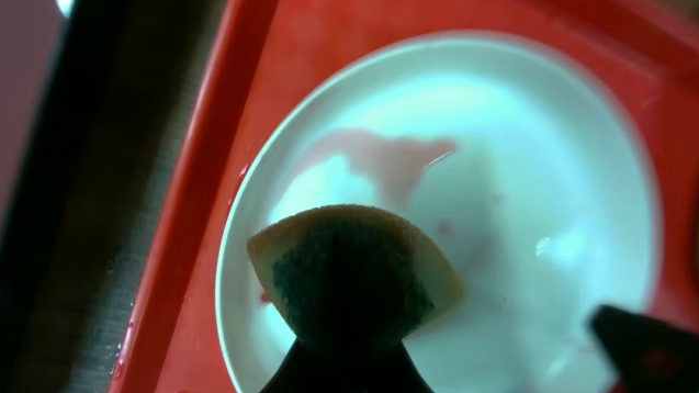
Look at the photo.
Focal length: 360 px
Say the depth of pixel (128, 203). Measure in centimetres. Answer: about 13.0 cm
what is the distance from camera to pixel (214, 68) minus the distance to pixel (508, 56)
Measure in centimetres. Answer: about -2.8 cm
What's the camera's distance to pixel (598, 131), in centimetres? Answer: about 16.0 cm
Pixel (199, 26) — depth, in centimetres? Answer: about 12.6 cm
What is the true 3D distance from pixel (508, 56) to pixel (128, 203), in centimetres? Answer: about 15.8 cm
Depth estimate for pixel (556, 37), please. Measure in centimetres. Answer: about 15.4 cm
